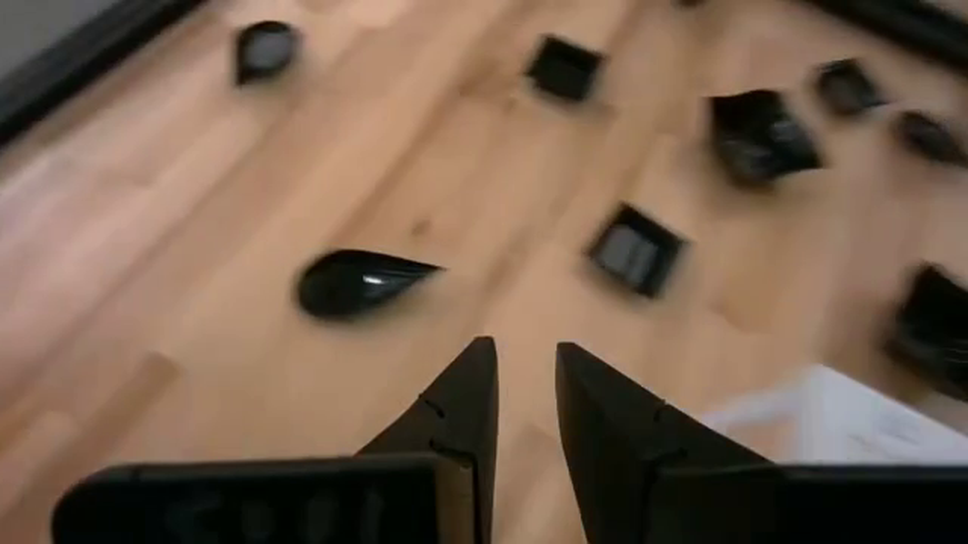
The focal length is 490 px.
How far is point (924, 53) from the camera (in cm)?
52.9
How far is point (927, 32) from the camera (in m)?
0.520
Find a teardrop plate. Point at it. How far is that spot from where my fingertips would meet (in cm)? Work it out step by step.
Where the fingertips would meet: at (533, 362), depth ~ 11.0 cm
Teardrop plate: at (360, 283), depth ~ 31.6 cm
Ahead = object depth - fingertip depth = 31.6 - 11.0 = 20.6 cm
Right of the fingertips ~ -9.2 cm
Down from the fingertips ~ -1.5 cm
Total distance = sqrt(ahead**2 + right**2 + down**2) = sqrt(20.6**2 + (-9.2)**2 + (-1.5)**2) = 22.6 cm
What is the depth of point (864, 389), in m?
0.182
